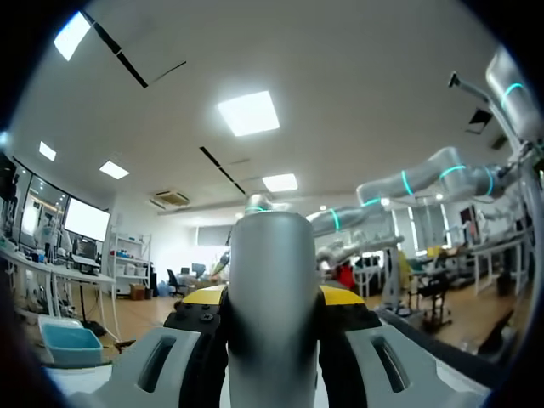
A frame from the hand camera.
**What's the spatial distance between point x=281, y=338 and the probe @ x=272, y=255?**
0.04 meters

**How far back from the lens is point x=376, y=122?**
1.95 meters

**Judging by depth only, is point x=281, y=338 nearer to the viewer than point x=181, y=152?**
yes

